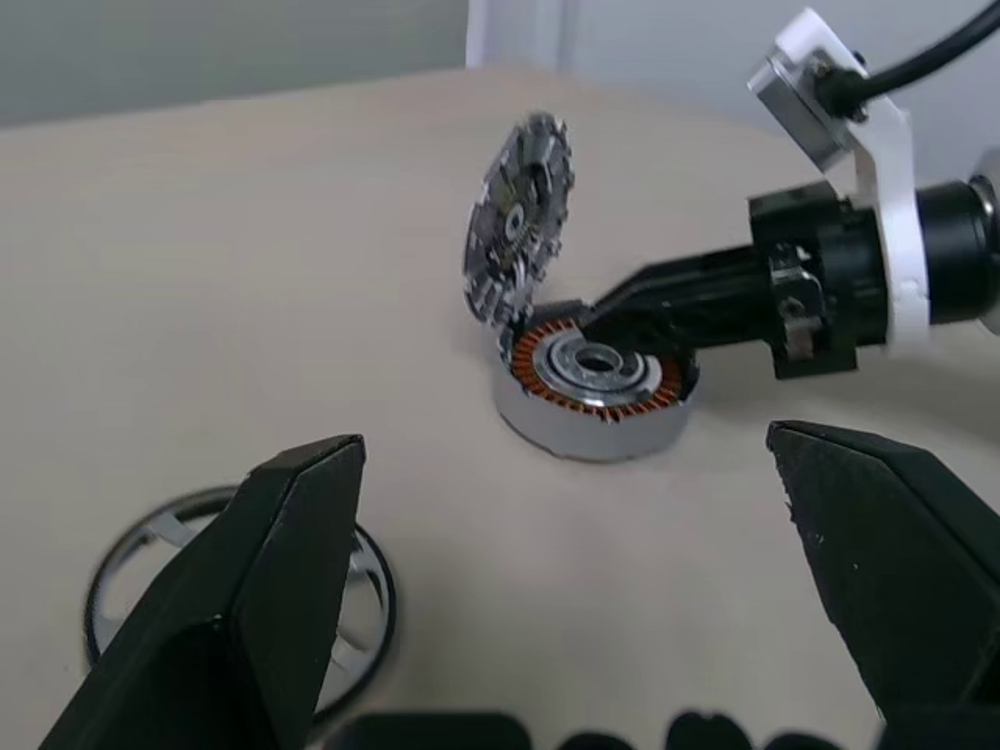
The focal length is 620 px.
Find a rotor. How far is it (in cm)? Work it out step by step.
Location: (521, 219)
Opposite edges: (480, 321), (558, 121)
Span in the image = sqrt((558 - 480)**2 + (321 - 121)**2) = 215 px
True span ~ 8.4 cm
Depth = focal length * true span / span in the image = 620 * 8.4 / 215 = 24.2 cm
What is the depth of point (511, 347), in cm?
26.4
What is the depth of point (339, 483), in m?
0.092
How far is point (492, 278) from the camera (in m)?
0.244
